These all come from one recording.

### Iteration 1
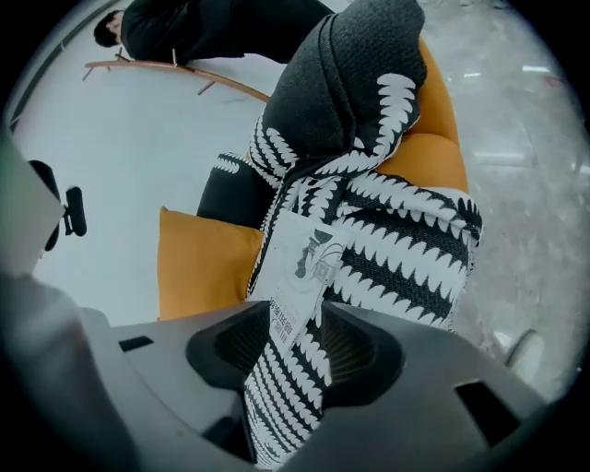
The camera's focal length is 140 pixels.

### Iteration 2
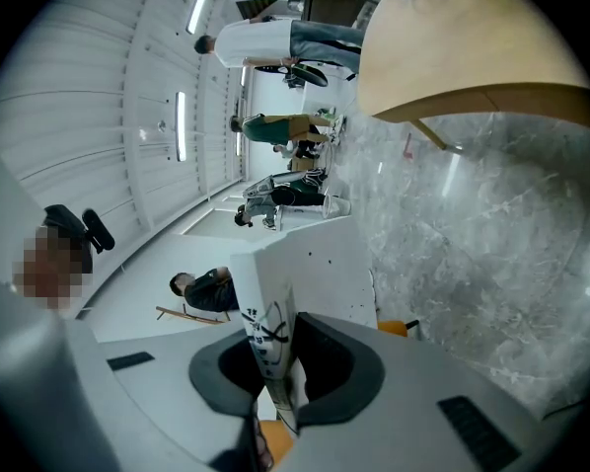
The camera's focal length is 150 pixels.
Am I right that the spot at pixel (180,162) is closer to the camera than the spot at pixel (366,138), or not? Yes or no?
No.
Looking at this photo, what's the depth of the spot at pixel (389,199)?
957mm.
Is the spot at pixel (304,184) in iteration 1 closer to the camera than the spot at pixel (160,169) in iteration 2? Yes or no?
Yes.
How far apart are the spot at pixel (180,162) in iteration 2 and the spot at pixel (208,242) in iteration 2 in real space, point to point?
2052mm.
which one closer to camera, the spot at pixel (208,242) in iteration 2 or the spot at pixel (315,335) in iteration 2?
The spot at pixel (315,335) in iteration 2.
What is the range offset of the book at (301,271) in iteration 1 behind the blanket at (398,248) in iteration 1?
100mm.
